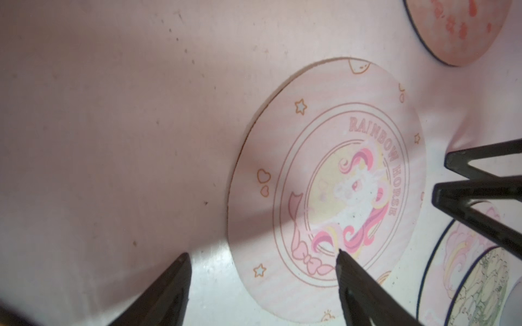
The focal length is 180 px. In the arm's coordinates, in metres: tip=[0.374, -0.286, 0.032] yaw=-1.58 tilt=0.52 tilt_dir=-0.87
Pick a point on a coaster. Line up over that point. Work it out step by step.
Coaster: at (329, 178)
Going straight down, the gripper lands at: (250, 246)
Offset right in the image: about 0.057 m
Offset up in the image: about 0.035 m
Image right, in the arm's axes = (cos(yaw), sin(yaw)) = (cos(-1.58), sin(-1.58)) = (-0.009, -1.000)
Image up, in the arm's axes = (-sin(yaw), cos(yaw)) = (1.000, -0.009)
Move = offset right * image right + offset up * image up = 0.057 * (-0.009, -1.000) + 0.035 * (1.000, -0.009) = (0.034, -0.057) m
New position = tip + move = (0.374, -0.286) + (0.034, -0.057) = (0.408, -0.343) m
Length of the move = sqrt(0.034^2 + (-0.057)^2) = 0.066 m
Lined up before moving (within 0.02 m)? 0.066 >= 0.02, so no
